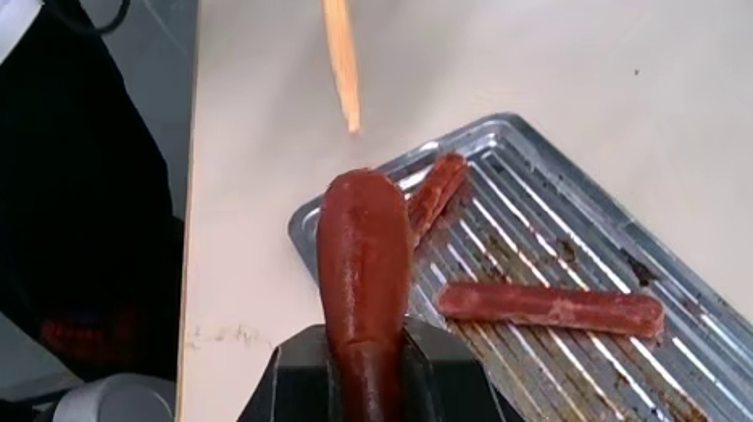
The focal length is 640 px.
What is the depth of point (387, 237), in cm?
9.1
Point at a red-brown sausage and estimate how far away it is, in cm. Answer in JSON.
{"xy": [526, 305], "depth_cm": 26.2}
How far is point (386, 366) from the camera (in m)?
0.08
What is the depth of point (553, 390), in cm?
25.5
